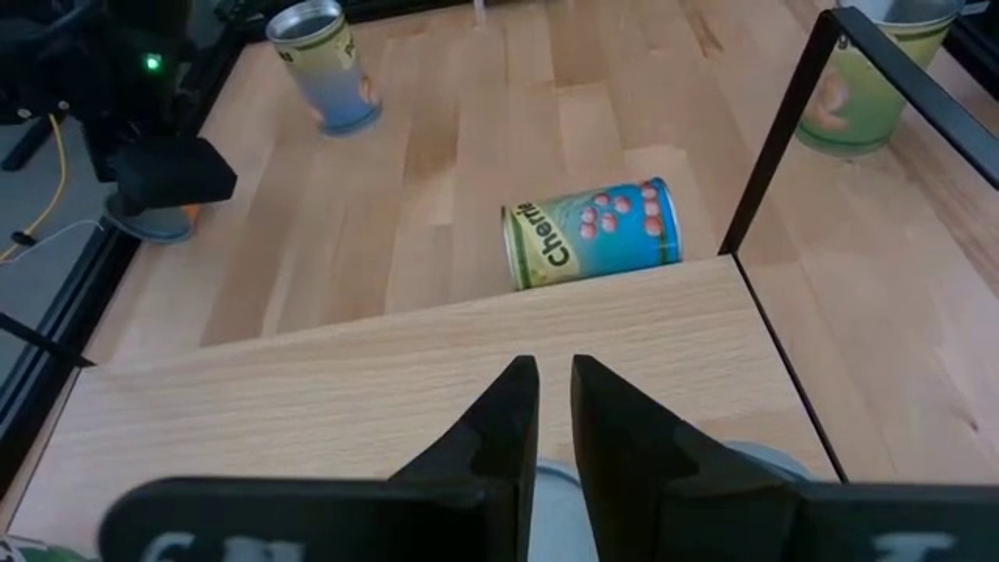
How far is the grey-lidded can at 309,36 from my fingertips?
A. 78 centimeters
B. 279 centimeters
C. 41 centimeters
D. 148 centimeters

C

